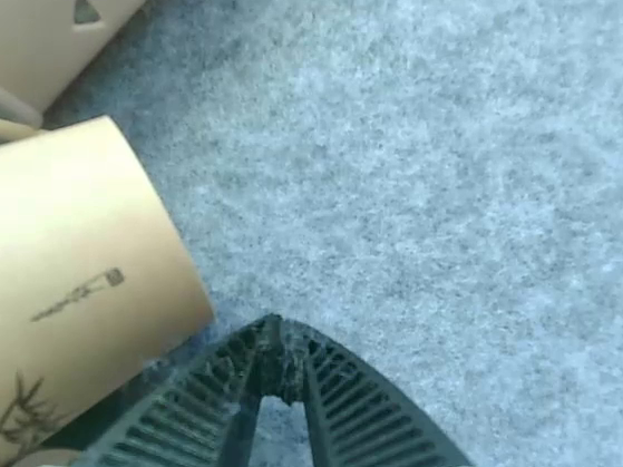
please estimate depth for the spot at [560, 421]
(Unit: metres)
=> Depth: 0.131 m.
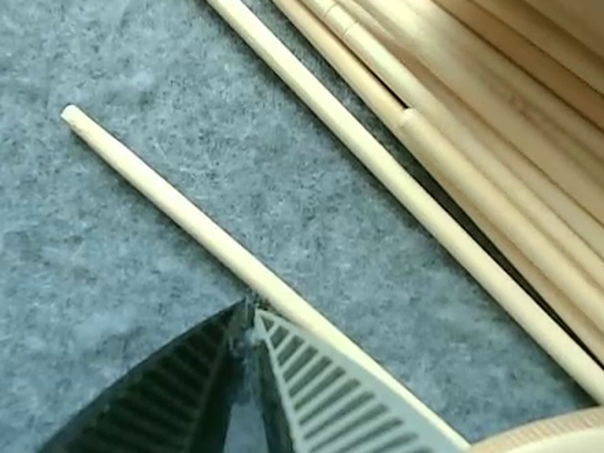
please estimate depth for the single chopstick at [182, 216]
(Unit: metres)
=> Depth: 0.135 m.
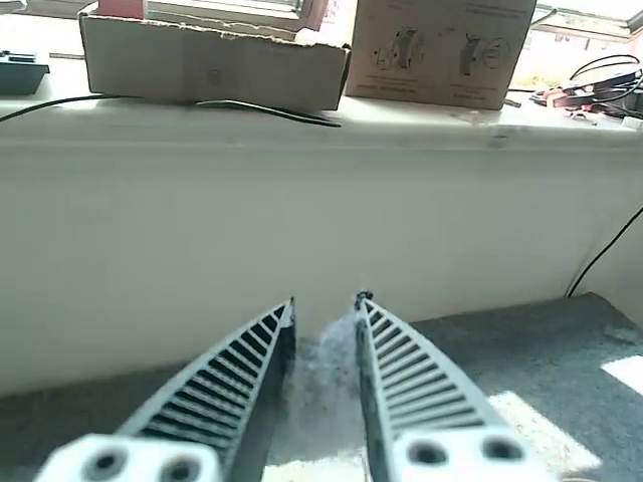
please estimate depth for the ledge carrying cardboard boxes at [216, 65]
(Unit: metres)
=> Depth: 0.332 m.
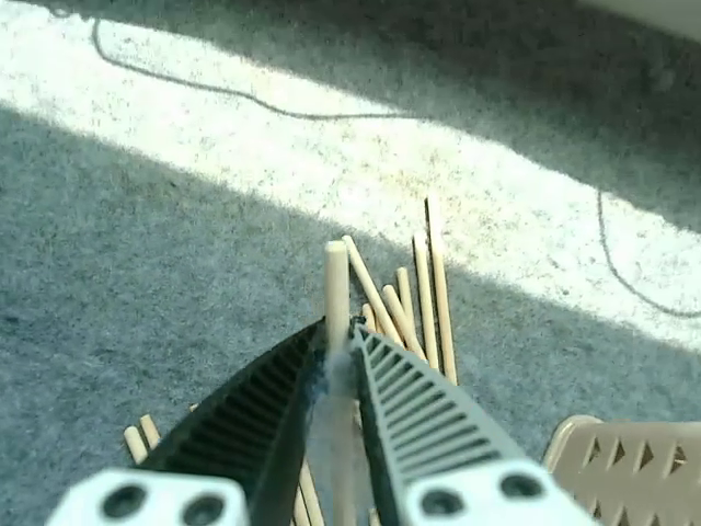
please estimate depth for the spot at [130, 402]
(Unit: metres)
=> Depth: 0.221 m.
